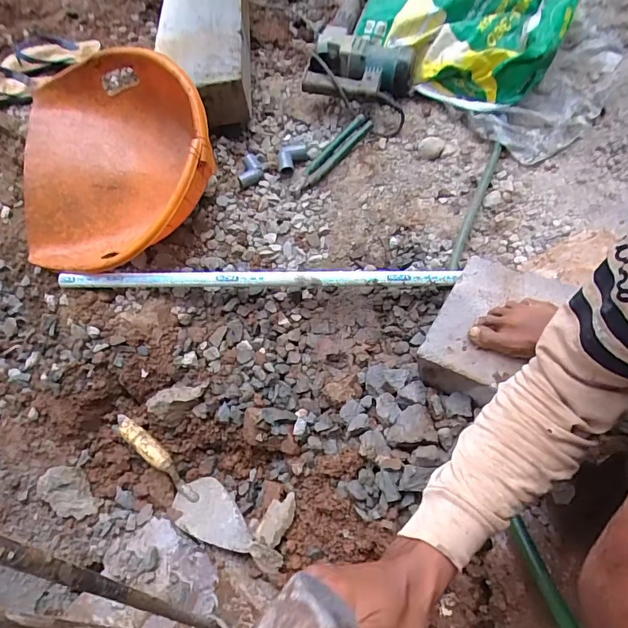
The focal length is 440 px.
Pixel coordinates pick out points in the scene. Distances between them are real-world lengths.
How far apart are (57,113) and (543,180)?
1003mm

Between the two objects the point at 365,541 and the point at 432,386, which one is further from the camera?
the point at 432,386

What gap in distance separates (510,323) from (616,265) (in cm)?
24.8

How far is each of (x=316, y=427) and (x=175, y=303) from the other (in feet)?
1.186

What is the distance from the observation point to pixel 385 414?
676mm

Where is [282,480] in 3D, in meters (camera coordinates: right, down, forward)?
(-0.051, 0.270, 0.714)

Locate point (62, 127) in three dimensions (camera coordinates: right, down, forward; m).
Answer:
(-0.519, -0.383, 0.906)

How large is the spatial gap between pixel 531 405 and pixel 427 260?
19.52 inches

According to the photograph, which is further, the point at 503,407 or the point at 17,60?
the point at 17,60

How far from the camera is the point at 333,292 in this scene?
84.0 cm

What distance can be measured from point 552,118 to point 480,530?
890 millimetres

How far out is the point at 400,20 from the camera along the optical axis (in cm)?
106.7

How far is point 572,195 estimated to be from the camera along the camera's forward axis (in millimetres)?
833

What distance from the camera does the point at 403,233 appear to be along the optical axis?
2.906 ft

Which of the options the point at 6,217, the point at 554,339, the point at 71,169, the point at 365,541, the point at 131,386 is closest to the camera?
the point at 554,339

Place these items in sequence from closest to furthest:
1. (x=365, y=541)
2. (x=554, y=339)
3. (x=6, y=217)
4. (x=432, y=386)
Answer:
1. (x=554, y=339)
2. (x=365, y=541)
3. (x=432, y=386)
4. (x=6, y=217)

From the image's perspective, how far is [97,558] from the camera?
0.708 m

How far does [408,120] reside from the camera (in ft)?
3.333

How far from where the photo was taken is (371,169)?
3.065ft

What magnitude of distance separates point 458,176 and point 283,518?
29.74 inches

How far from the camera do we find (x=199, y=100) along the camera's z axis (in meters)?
0.784

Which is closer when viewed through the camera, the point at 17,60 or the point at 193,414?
the point at 193,414

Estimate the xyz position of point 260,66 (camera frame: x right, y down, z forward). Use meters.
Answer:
(-0.144, -0.664, 1.179)
